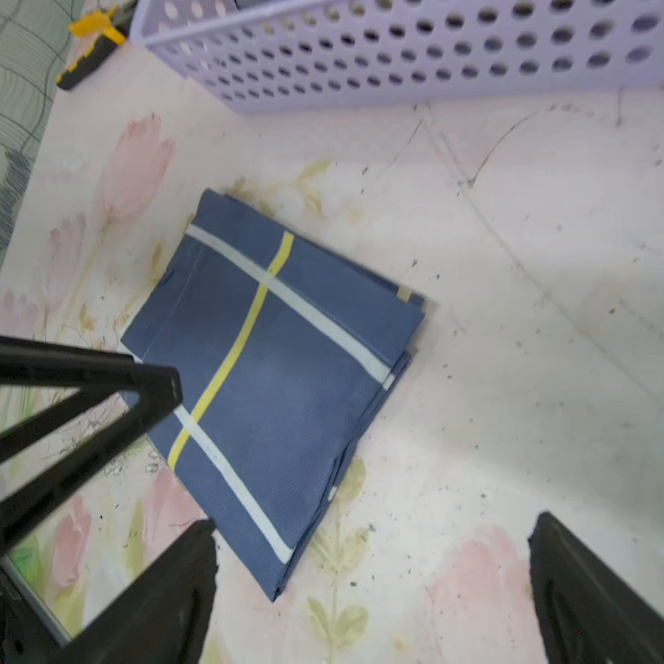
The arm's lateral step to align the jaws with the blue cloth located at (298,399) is 45mm left.
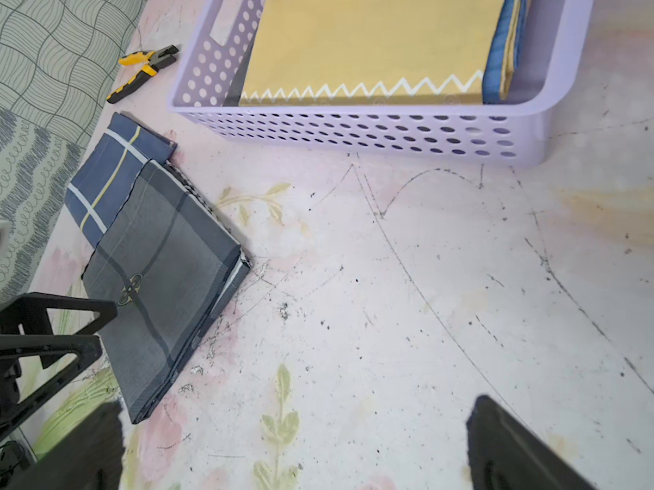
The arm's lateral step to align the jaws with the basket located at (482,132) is 109mm right.
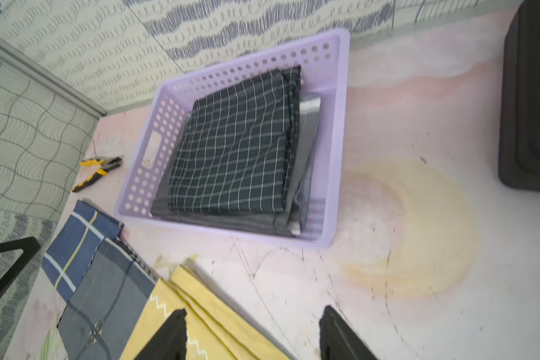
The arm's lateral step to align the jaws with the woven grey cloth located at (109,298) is 265mm left.
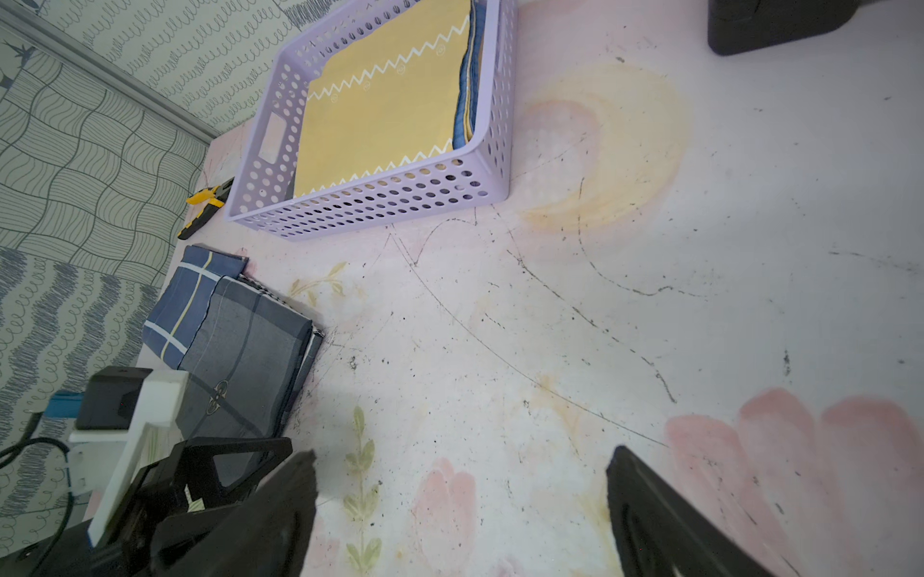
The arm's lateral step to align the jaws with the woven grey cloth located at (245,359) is 271mm left.
